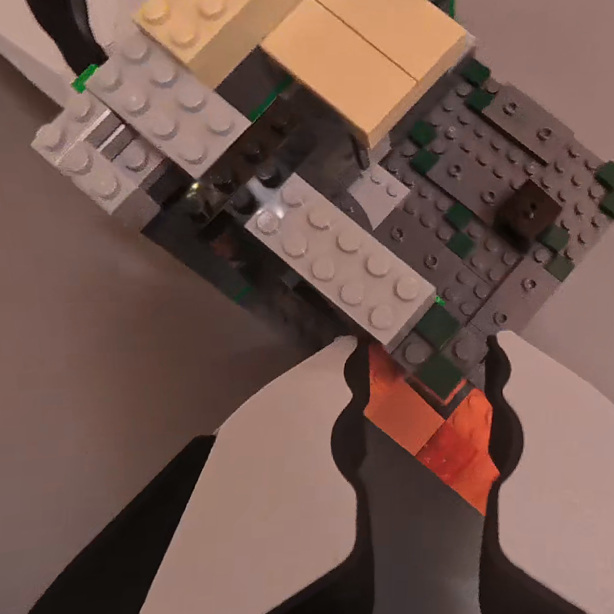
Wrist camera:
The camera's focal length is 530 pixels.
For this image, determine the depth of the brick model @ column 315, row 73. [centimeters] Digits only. 12.1
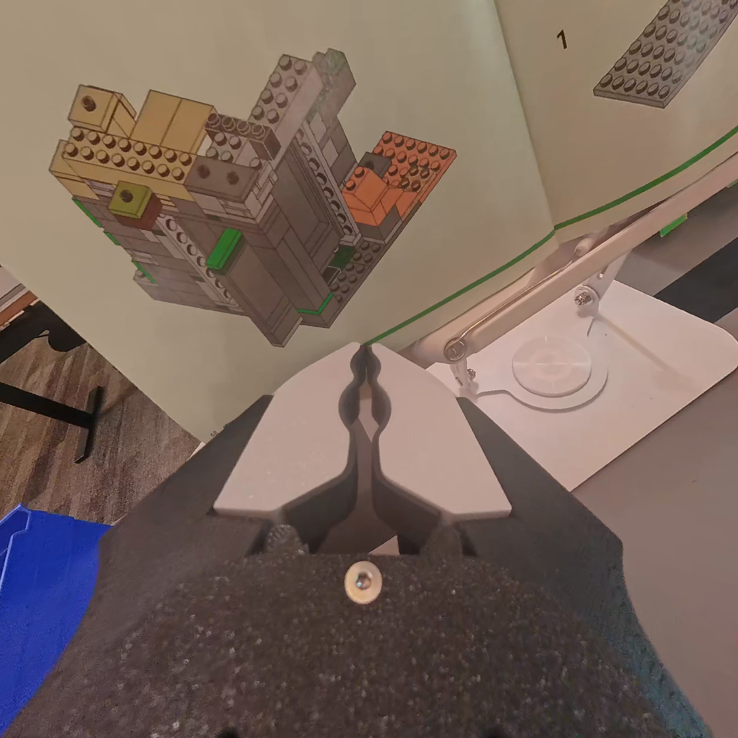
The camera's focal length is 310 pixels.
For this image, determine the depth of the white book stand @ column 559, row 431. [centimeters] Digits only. 25.8
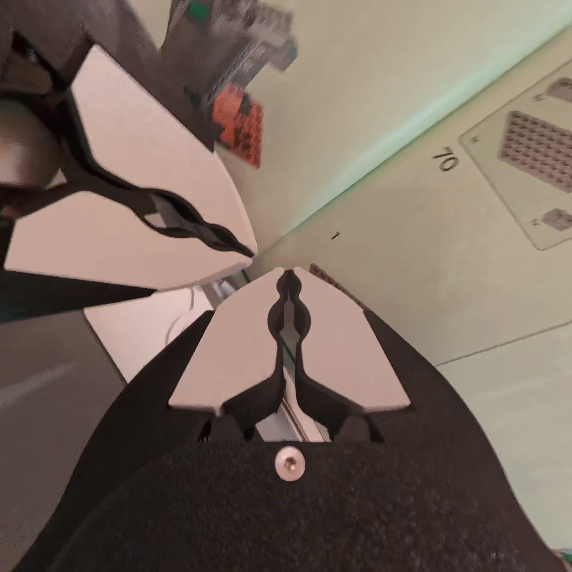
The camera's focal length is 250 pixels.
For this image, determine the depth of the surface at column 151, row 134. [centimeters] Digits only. 7.9
